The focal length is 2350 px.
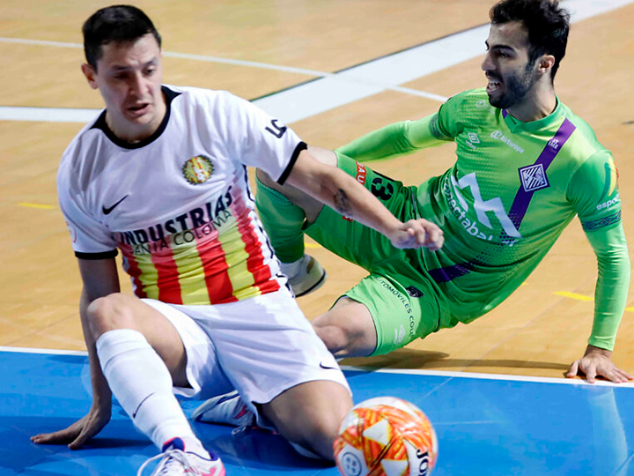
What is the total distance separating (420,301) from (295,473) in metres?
2.03

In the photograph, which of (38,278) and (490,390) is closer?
(490,390)

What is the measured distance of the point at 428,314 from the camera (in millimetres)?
10212

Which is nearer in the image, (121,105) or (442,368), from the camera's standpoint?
(121,105)

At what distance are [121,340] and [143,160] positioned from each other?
778 mm

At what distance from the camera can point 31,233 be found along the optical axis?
14.5m

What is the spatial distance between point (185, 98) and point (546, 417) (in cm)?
198

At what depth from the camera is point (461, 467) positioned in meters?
8.38

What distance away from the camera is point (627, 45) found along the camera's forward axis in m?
25.5

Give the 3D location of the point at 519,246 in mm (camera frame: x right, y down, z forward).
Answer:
(874, 36, 10089)

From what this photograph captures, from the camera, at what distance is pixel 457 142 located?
10.4 metres

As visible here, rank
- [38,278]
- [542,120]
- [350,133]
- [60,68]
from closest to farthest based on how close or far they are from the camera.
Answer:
[542,120] < [38,278] < [350,133] < [60,68]

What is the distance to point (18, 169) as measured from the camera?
17.5 metres

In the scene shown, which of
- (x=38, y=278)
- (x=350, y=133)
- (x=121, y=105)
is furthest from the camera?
(x=350, y=133)

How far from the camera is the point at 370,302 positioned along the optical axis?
10.00 meters

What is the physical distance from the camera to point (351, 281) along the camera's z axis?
12.7m

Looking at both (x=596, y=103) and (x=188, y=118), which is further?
(x=596, y=103)

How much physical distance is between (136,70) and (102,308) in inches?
32.1

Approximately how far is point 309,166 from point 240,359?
29.7 inches

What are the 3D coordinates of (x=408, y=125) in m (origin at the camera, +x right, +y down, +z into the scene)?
(0.42, -0.52, 10.90)

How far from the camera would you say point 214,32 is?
29.0 metres

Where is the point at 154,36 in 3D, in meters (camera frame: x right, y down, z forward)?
(-0.55, -0.68, 7.93)

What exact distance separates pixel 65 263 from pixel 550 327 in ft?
11.2
